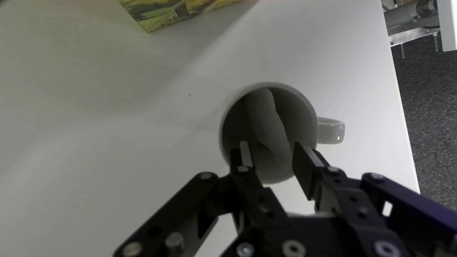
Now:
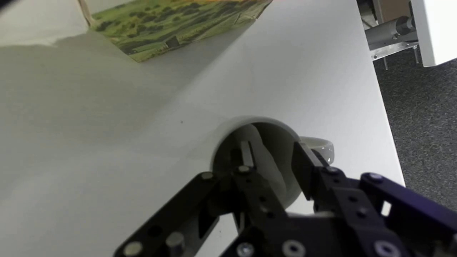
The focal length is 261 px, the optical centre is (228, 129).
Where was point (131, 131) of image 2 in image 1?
[139, 103]
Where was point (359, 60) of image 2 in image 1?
[375, 37]
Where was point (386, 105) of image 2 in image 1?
[400, 95]
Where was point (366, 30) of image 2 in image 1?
[385, 13]
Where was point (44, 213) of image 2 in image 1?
[54, 180]
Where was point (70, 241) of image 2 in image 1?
[79, 208]
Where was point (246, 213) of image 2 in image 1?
on the gripper
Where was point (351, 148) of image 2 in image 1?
[362, 128]
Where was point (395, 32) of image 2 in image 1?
[415, 14]
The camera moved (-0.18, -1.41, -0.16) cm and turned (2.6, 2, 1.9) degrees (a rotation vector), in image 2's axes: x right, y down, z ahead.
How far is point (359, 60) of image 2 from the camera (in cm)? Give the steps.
Same point in image 1: (375, 37)
Lens distortion: small
Corrected for the turn = (375, 37) rotated by (-2.6, -2, -1.9) degrees = (358, 47)
Disparity in y = 47 − 60 = -13 px
Pixels from centre = 47 − 129 = -82 px
Depth = (focal length × move down − pixels from centre × move ahead) ÷ disparity = (261 × (-1.41) − (-82) × (-0.16)) ÷ (-13) = (-368.01 − 13.12) ÷ (-13) = -381.13 ÷ (-13) = 29.3 cm
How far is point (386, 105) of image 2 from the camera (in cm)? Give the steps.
Same point in image 1: (400, 95)
Lens distortion: small
Corrected for the turn = (400, 95) rotated by (-2.6, -2, -1.9) degrees = (385, 102)
Disparity in y = 102 − 105 = -3 px, too small to triangulate
Depth ≈ 138.4 cm
